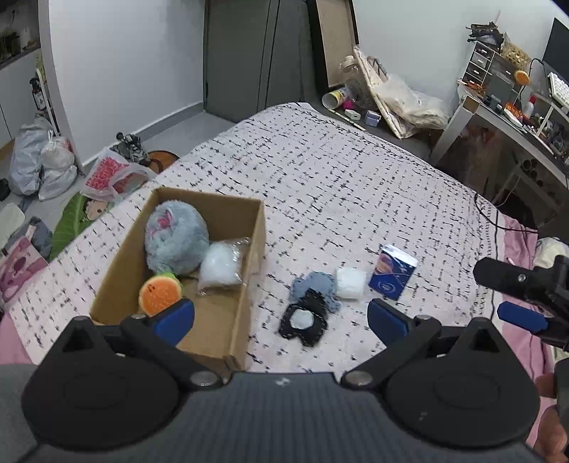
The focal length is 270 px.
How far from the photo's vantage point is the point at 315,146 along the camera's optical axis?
0.585 metres

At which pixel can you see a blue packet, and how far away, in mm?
(393, 273), 323 mm

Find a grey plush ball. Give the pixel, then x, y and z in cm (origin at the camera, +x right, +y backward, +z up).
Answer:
(174,239), at (-13.1, -30.4, -0.2)

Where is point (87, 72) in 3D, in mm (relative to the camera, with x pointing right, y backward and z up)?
(-892, -782, 753)

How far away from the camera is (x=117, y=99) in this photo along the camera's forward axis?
101.9 cm

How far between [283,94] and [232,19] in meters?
0.559

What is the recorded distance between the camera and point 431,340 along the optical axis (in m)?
0.075

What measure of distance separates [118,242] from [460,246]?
0.609 metres

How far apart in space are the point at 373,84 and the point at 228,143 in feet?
1.796

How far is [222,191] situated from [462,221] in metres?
0.496

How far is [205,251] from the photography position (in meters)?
0.335

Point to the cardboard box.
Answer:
(245,270)

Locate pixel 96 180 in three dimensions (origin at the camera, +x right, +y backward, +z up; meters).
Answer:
(-0.820, -0.942, 0.251)

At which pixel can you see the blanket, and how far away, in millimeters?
(355, 178), 530 millimeters

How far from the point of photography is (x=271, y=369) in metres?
0.281

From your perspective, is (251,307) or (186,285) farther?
(186,285)

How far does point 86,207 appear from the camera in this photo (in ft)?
3.142

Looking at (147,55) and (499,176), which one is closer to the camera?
(499,176)

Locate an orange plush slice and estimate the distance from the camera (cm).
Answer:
(159, 294), 28.6 cm

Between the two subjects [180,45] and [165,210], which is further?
[180,45]

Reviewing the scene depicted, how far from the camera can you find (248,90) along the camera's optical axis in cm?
134.4

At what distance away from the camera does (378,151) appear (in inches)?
23.95
